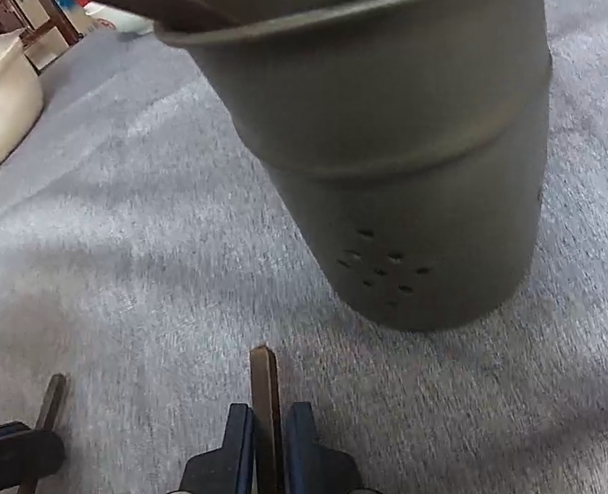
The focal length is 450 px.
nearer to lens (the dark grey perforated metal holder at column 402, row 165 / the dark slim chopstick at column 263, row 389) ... the dark grey perforated metal holder
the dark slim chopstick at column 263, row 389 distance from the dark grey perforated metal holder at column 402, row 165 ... 8.0cm
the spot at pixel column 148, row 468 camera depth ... 12.8cm
